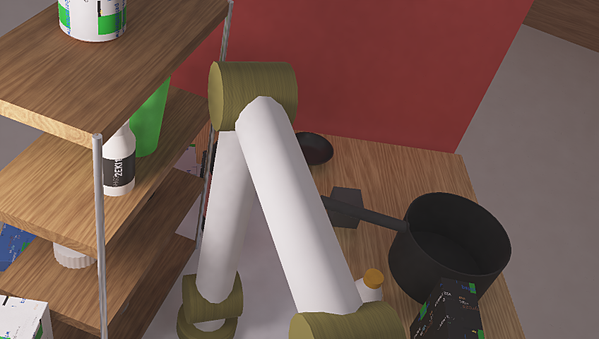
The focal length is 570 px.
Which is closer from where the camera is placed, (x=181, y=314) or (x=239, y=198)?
(x=239, y=198)

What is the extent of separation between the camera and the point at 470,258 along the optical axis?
1.16 meters

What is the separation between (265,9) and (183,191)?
494mm

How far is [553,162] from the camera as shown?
2.73 m

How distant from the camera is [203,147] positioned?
4.058 feet

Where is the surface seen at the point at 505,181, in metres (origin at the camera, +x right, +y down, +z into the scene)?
(0.916, 0.052, 2.544)

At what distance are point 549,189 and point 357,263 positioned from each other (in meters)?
1.79

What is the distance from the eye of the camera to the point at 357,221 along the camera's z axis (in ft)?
3.74

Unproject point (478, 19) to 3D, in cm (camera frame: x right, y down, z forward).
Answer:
(38.4, -32.2, 122.7)

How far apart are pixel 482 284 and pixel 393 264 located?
16.7 cm

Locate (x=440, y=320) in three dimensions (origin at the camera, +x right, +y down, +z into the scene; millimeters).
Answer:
(215, 230, 873)

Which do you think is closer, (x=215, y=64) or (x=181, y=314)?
(x=215, y=64)

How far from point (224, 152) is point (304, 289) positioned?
211mm

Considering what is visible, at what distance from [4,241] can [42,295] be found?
27.0 centimetres

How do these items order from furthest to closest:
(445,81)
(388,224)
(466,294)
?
1. (445,81)
2. (388,224)
3. (466,294)

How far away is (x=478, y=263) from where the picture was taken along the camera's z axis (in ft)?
3.75

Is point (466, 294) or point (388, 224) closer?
point (466, 294)

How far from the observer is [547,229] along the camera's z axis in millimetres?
2366

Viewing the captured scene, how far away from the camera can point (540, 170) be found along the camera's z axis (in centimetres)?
266.0

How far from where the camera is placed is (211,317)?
838 mm

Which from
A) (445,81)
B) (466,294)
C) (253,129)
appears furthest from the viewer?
(445,81)

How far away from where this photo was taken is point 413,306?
1.04m

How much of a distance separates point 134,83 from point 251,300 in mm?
532
